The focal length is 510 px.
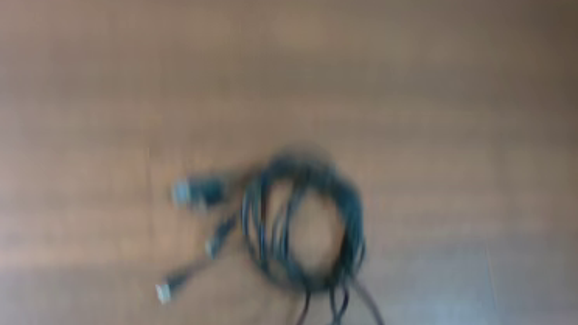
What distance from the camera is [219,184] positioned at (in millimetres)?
429

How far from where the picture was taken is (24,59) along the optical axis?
41.4 cm

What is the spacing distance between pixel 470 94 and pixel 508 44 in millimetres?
110

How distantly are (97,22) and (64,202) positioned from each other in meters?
0.168

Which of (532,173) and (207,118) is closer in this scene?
(207,118)

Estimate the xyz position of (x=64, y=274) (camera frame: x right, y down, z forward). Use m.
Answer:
(-0.164, 0.082, 0.362)

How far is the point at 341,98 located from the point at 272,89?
72 mm

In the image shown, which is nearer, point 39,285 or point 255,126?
point 39,285

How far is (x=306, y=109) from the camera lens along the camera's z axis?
1.607 ft

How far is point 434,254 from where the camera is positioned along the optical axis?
47.6cm

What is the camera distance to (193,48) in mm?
473

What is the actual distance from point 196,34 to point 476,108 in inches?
12.36

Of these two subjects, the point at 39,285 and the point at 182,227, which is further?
the point at 182,227

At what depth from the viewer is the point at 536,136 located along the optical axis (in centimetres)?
58.4

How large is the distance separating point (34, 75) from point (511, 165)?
0.479 m

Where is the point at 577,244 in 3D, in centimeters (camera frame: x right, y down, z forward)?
(31.4, 9.0, 54.3)

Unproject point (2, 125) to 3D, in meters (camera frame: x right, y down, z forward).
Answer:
(-0.221, -0.029, 0.388)

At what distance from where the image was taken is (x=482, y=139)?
0.552 m

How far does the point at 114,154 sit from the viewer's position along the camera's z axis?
40.9cm

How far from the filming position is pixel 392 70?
545mm

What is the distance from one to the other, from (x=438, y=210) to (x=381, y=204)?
6.5 cm

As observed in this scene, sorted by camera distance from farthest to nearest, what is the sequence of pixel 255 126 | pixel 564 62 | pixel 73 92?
pixel 564 62
pixel 255 126
pixel 73 92

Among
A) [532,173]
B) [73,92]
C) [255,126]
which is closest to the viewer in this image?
[73,92]
